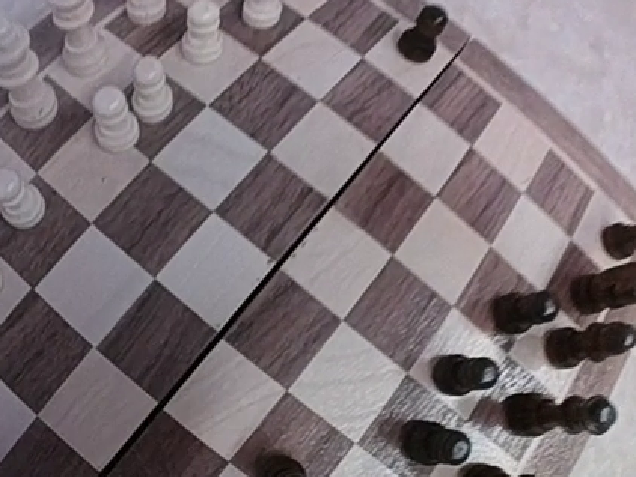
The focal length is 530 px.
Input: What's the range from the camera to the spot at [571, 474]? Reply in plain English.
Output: About 8.3 inches.
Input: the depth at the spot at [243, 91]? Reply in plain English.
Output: Approximately 7.8 inches.
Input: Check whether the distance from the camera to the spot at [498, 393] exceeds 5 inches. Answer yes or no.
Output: yes
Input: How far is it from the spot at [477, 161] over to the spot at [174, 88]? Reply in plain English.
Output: It comes to 4.9 inches.
